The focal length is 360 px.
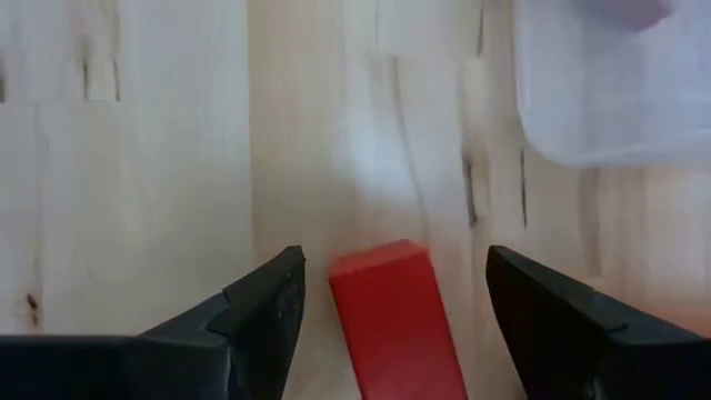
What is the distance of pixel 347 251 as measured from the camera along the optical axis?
13.0 centimetres

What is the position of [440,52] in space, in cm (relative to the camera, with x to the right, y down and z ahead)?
(3.0, -5.7, 13.5)

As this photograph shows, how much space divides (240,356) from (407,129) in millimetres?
96

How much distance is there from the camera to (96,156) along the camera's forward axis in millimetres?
122

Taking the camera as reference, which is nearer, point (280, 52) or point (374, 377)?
point (374, 377)

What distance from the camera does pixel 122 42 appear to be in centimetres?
12.4

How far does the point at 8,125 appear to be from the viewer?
120 millimetres

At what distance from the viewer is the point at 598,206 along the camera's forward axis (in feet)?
0.456

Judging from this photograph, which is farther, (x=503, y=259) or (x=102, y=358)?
(x=503, y=259)

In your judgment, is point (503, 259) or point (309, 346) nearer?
point (503, 259)

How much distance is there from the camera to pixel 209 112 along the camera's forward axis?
0.126 m

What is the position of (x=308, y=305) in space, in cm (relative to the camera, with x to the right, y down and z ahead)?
(-1.9, 3.6, 12.8)

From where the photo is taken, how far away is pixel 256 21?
0.422ft

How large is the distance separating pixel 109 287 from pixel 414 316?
103 mm

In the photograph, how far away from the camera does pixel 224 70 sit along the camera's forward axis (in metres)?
0.127

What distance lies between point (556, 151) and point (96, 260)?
0.171m

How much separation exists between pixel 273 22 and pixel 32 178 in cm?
9.8
